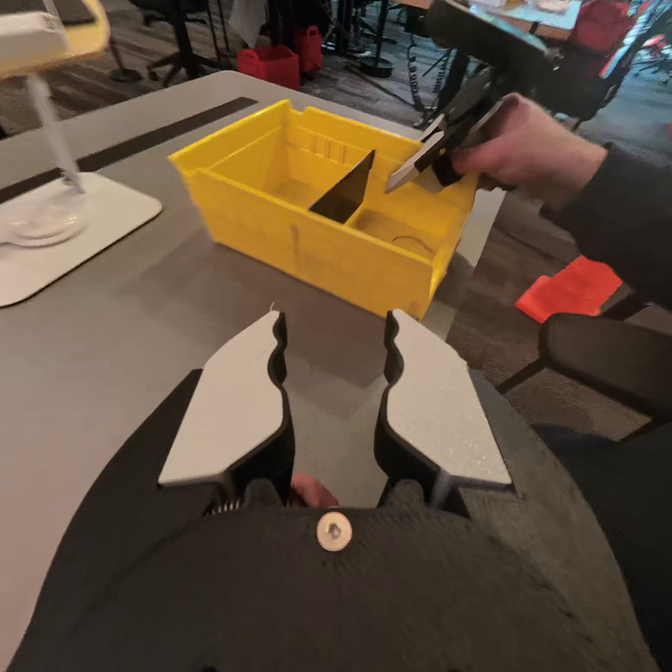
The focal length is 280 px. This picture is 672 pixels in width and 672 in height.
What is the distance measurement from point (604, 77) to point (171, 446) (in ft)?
9.41

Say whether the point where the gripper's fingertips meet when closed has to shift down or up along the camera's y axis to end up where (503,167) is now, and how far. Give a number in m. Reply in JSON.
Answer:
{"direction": "up", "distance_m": 0.170}

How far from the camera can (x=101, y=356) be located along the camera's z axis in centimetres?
27.0

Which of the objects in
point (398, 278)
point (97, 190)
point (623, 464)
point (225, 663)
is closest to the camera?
point (225, 663)

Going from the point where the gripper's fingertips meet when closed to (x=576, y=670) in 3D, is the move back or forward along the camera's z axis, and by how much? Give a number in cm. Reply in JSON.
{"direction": "back", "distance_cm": 10.7}

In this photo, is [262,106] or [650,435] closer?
[650,435]

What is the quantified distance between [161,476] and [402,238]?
15.80 inches

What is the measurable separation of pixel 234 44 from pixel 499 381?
168.23 inches

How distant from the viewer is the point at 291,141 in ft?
1.38

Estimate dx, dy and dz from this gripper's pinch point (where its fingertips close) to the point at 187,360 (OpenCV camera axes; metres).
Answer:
(-0.146, 0.035, 0.134)

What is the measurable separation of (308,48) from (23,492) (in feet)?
12.41

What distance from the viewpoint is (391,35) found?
13.115 ft

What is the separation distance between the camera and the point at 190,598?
4.2 cm

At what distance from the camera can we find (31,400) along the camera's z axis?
243mm

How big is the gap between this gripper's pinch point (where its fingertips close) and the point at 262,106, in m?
0.71

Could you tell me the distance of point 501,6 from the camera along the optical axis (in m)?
1.25

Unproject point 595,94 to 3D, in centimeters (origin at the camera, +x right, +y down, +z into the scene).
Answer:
(150.7, -140.3, 163.9)

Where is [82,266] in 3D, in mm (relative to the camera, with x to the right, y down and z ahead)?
(-296, -82, 330)

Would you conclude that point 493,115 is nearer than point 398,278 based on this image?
No

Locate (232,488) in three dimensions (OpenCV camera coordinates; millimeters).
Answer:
(-23, 34, 63)

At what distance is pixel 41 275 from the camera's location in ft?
1.02

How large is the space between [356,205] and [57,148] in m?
0.38

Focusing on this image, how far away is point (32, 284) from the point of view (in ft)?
1.00

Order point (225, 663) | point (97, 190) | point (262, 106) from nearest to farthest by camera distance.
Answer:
point (225, 663) < point (97, 190) < point (262, 106)

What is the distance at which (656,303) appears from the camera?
1.016 ft

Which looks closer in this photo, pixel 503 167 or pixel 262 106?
pixel 503 167

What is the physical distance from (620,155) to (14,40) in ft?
1.79
